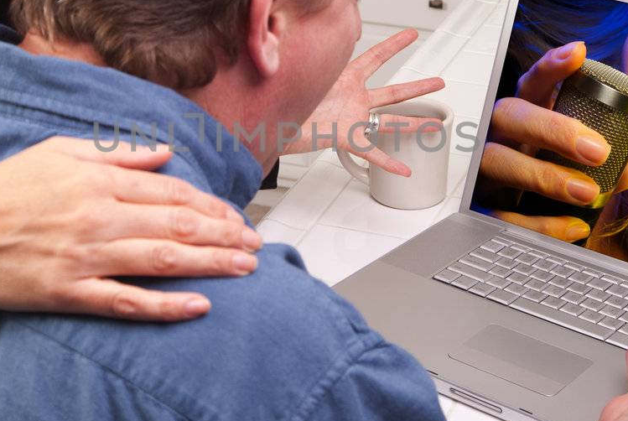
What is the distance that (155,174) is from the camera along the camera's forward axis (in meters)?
0.72

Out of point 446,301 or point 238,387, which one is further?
point 446,301

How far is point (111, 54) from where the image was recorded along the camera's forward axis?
75 centimetres

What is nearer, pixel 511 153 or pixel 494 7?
pixel 511 153

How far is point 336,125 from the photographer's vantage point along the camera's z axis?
140 centimetres

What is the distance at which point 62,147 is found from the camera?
0.70 metres

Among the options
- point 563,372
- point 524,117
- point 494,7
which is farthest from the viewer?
point 494,7

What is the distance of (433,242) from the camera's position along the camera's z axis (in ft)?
4.22

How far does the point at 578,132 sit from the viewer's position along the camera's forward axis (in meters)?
1.23

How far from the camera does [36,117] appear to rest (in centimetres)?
73

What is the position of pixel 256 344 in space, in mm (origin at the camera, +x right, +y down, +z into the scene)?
(-31, 72, 652)

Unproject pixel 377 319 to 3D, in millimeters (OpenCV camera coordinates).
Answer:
(61, 104, 1156)

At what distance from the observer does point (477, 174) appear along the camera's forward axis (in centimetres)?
133

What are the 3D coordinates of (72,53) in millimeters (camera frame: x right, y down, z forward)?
(-158, -103, 776)

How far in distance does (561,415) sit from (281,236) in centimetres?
41

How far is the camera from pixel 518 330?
1.14m

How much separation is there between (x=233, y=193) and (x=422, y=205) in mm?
603

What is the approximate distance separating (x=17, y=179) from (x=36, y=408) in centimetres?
13

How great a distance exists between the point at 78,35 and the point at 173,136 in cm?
10

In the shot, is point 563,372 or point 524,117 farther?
point 524,117

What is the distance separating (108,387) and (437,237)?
703 mm

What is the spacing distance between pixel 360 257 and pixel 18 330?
0.66m

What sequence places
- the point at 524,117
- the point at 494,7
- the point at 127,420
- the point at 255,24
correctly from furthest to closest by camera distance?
the point at 494,7 > the point at 524,117 > the point at 255,24 > the point at 127,420
